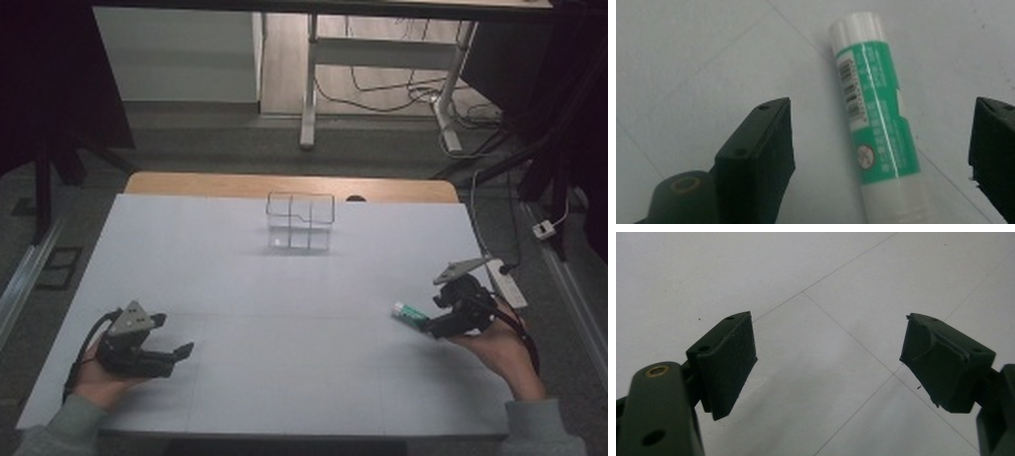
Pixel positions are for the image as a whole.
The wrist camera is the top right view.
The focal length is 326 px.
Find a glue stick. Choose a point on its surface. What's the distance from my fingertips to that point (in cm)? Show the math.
Where the fingertips would meet: pixel (878, 121), depth ≈ 11.2 cm
Glue stick: pixel (881, 132), depth ≈ 12.9 cm
Forward = object depth - fingertip depth = 12.9 - 11.2 = 1.7 cm
Right of the fingertips ≈ 0.2 cm
Down from the fingertips ≈ 0.5 cm
Distance = √(forward² + right² + down²) = √(1.7² + 0.2² + 0.5²) = 1.8 cm
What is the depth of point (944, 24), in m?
0.167
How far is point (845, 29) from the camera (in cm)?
14.0
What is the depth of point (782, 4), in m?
0.167
